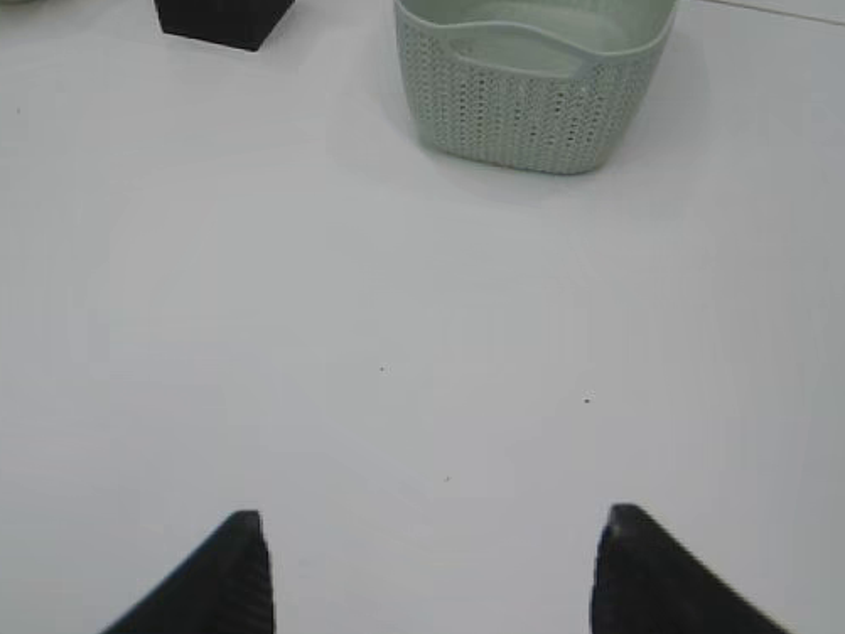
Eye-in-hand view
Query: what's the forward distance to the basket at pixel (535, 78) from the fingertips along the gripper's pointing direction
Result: roughly 35.2 cm
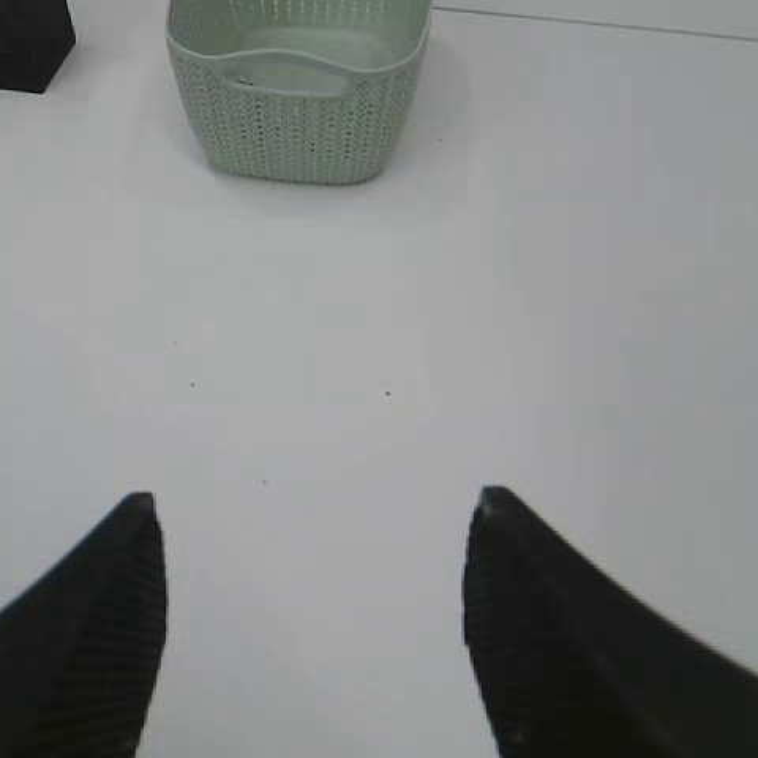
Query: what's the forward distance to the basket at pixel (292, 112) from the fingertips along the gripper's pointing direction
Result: roughly 35.9 cm
